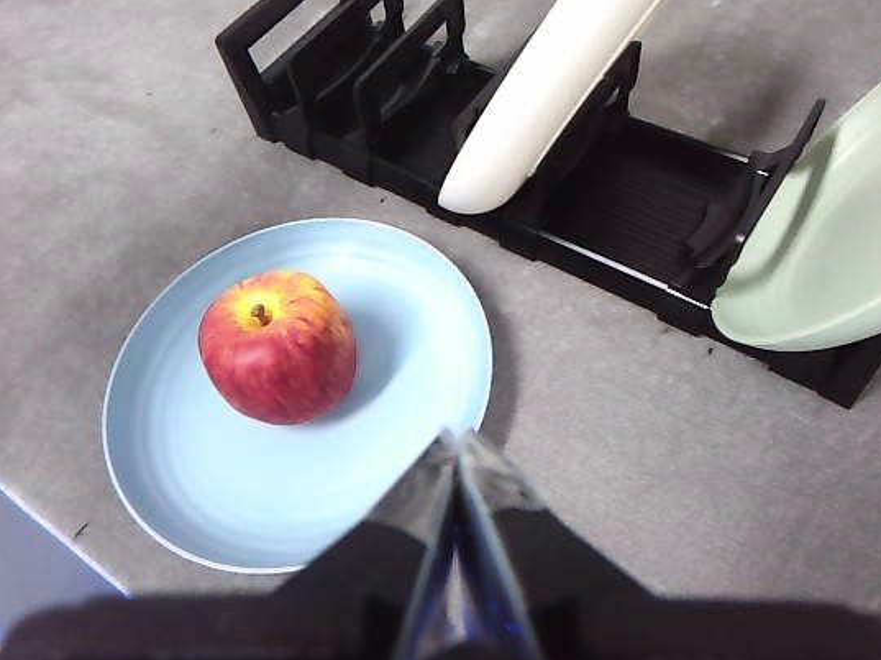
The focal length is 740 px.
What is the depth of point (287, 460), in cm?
36.6
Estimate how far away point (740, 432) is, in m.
0.36
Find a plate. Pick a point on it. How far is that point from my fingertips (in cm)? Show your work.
Where the fingertips would meet: pixel (457, 452), depth ≈ 13.4 cm
Plate: pixel (397, 345), depth ≈ 40.0 cm
Ahead = object depth − fingertip depth = 40.0 − 13.4 = 26.6 cm
Right of the fingertips ≈ -3.2 cm
Down from the fingertips ≈ -0.7 cm
Straight-line distance = √(ahead² + right² + down²) = √(26.6² + (-3.2)² + (-0.7)²) = 26.8 cm
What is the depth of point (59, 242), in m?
0.47
